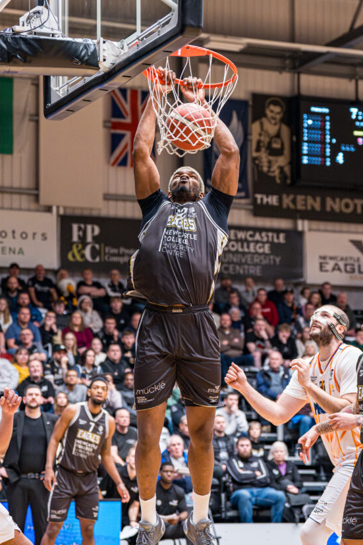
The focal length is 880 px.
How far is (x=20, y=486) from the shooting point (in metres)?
11.5

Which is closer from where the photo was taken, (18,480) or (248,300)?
(18,480)

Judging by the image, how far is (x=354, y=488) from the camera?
665 cm

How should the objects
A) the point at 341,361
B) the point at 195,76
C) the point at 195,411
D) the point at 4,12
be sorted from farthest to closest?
the point at 195,76
the point at 4,12
the point at 341,361
the point at 195,411

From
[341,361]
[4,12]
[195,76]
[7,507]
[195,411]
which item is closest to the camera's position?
[195,411]

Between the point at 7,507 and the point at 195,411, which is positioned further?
the point at 7,507

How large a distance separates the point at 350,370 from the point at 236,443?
7120 millimetres

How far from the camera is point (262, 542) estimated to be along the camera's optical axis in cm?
1324

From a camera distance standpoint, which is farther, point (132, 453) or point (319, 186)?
point (319, 186)

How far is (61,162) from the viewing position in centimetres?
1976

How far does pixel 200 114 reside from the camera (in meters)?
6.22

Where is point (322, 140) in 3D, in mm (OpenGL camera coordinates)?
(3165, 2972, -19883)

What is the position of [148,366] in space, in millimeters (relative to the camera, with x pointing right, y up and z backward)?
(-225, -639, -6000)

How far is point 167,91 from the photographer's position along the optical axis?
246 inches

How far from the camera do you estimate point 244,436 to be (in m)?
14.2

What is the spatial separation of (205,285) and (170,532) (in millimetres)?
7416

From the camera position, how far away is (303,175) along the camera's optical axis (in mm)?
20001

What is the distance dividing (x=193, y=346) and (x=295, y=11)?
1743 cm

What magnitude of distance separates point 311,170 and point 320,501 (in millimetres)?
13527

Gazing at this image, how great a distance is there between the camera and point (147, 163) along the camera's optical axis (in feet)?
20.0

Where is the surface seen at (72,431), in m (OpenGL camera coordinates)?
(-1.40, -2.04, -11.27)

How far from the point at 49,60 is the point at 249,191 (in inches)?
576

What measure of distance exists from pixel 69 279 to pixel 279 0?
862 centimetres
